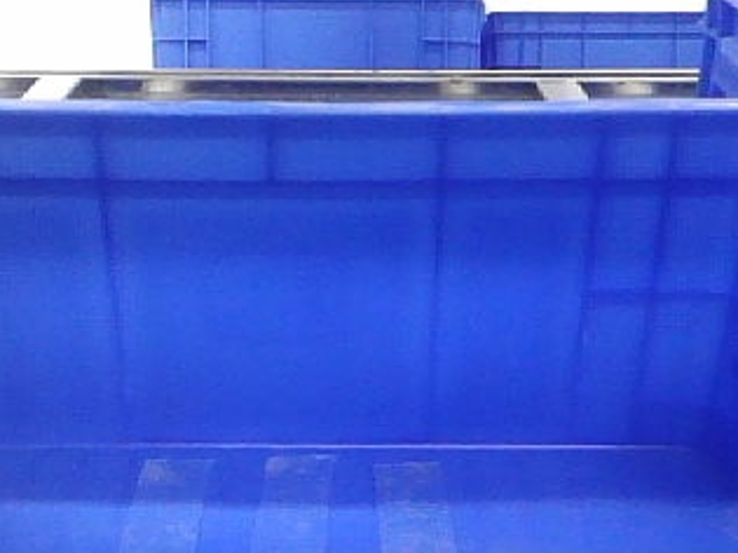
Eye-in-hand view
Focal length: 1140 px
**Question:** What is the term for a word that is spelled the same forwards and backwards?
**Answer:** Such a word is called a palindrome.

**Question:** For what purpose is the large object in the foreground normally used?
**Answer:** Storing and carrying items

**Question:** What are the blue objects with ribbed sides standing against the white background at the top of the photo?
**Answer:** They are plastic storage crates.

**Question:** How far away does the point at (x=383, y=76) sit from the point where this was shot? Roughly is fine.
**Answer:** 96 cm

**Question:** What's the distance from my viewpoint to the point at (x=69, y=172)? Roughly is fine.
**Answer:** 44 cm

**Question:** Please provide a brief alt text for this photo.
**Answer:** Interior of an empty blue plastic bin

**Question:** Estimate how far from the lens the empty box at (x=289, y=291) is. Roughly is fine.
**Answer:** 46 cm

